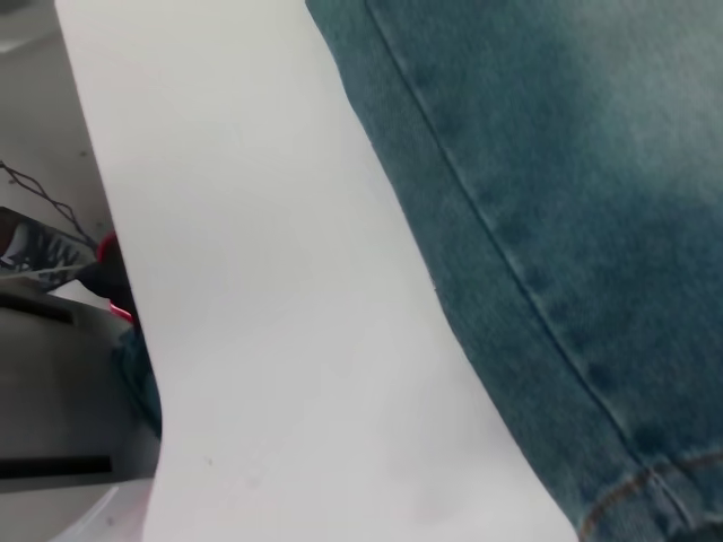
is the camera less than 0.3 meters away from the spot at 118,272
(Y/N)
N

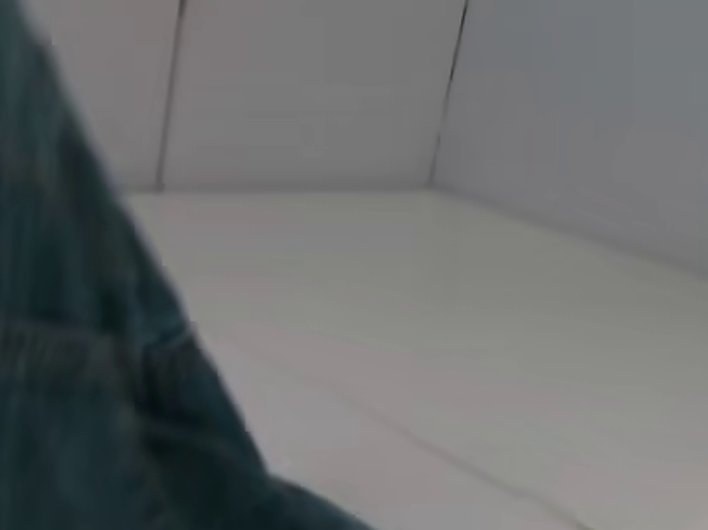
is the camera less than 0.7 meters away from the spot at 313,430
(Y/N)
Y

